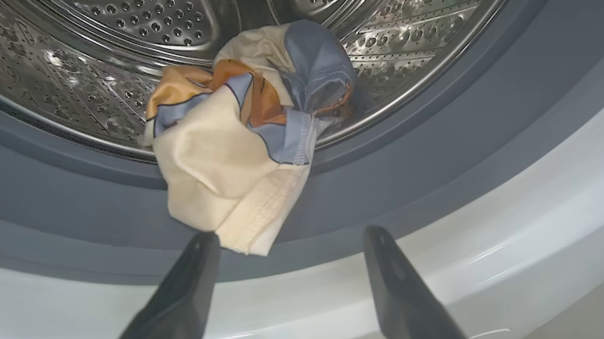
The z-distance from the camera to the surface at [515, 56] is 0.189 m.
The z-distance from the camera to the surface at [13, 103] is 0.180 m.
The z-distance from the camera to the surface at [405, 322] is 0.079 m.
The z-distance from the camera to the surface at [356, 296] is 0.235 m.
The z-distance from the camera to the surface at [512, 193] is 0.199 m.
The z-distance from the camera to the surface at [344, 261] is 0.203 m.
